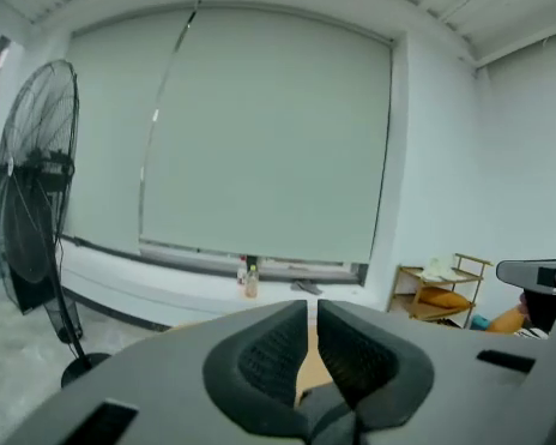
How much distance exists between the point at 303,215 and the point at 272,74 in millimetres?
1235

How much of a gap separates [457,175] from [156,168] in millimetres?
2573

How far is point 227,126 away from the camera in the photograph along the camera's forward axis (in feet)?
4.423

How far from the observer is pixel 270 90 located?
131.5 centimetres

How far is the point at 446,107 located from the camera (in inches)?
40.56

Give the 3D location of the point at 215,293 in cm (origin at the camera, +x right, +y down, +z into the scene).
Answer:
(-46.3, 50.7, 127.7)

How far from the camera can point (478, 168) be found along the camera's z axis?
3.440ft

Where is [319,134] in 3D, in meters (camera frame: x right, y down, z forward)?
(0.319, -0.718, 1.354)

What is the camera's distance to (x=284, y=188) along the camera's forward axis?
138.0 centimetres

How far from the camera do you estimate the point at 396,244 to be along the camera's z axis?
3.714ft

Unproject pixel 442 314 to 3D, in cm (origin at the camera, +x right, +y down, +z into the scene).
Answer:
(103.9, 63.6, 81.2)

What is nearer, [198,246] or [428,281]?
[428,281]

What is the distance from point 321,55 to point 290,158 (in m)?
1.082

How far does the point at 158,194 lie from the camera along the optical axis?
4.634 feet

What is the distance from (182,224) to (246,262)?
59.8cm

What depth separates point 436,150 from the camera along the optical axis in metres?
1.072

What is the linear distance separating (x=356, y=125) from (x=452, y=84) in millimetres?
1229

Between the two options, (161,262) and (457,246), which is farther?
(161,262)

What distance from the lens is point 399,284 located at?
1132 mm

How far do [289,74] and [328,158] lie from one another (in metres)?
0.834
